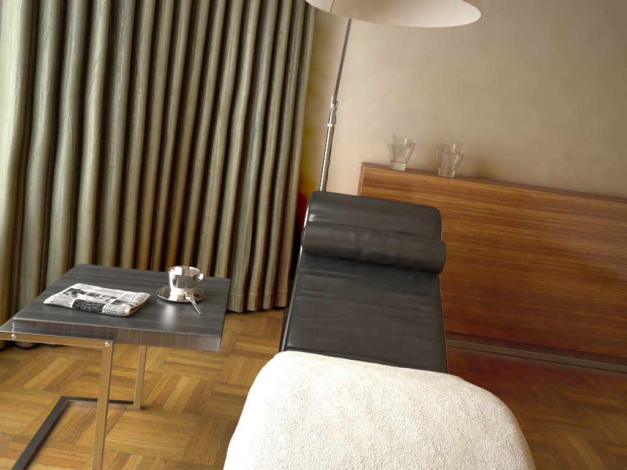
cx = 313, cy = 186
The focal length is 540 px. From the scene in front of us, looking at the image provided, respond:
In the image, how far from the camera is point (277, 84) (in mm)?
2873

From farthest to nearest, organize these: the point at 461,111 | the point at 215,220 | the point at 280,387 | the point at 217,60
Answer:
the point at 461,111 → the point at 215,220 → the point at 217,60 → the point at 280,387

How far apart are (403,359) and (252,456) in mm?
908

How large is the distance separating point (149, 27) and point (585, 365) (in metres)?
2.78

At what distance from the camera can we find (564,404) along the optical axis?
2.43 m

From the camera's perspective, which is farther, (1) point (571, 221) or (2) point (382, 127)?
(2) point (382, 127)

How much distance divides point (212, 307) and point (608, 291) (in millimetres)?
2229

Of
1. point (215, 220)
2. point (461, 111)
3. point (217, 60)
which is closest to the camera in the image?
point (217, 60)

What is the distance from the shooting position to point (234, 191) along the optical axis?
2.82 meters

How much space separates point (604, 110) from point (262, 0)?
205cm

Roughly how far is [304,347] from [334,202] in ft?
2.22

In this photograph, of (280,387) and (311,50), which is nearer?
(280,387)

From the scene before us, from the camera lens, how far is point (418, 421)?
1155 millimetres

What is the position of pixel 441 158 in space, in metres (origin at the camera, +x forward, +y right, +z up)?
(2.92, 0.69, 0.15)

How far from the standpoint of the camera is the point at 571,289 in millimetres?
2842

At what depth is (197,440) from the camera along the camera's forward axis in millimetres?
1802

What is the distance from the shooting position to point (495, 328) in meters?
2.89

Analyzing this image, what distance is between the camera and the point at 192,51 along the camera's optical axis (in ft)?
8.42

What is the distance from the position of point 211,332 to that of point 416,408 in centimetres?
55

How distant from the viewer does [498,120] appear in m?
3.19

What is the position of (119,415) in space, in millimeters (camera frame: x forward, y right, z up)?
(1885, -678, -798)

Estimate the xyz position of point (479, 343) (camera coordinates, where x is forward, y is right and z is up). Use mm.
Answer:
(2923, 898, -850)
